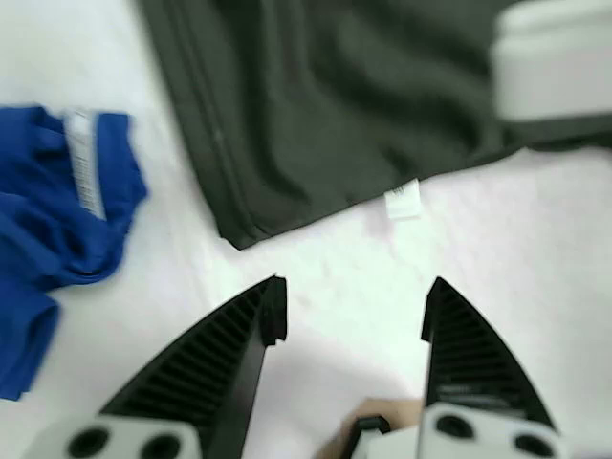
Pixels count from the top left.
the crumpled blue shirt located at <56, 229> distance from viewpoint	8.1 in
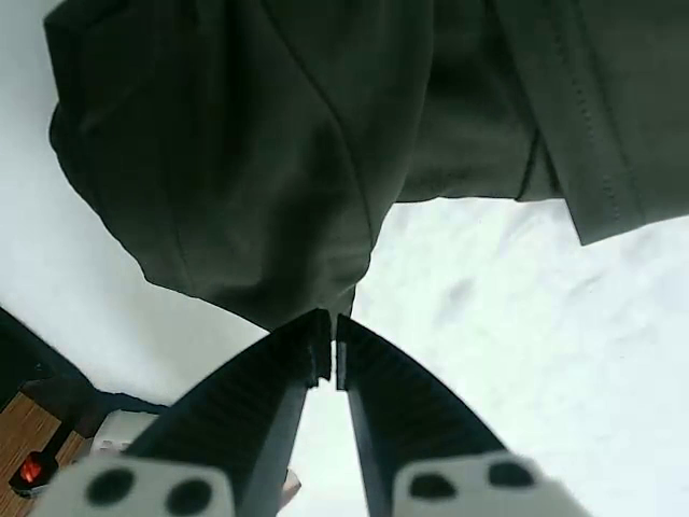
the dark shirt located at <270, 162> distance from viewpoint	5.3 in
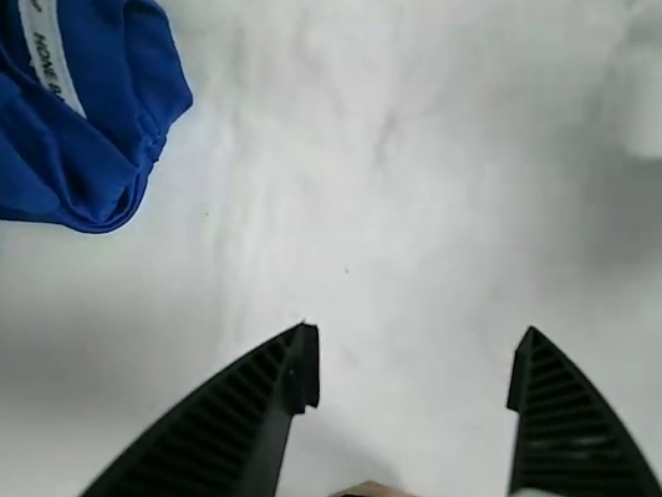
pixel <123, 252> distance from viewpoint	8.2 in
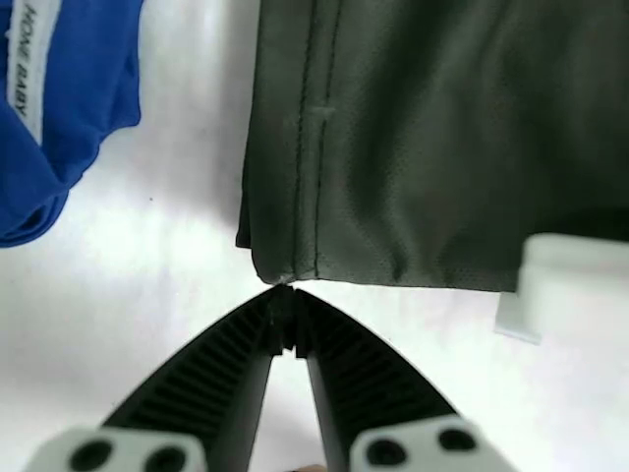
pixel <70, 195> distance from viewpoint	5.6 in
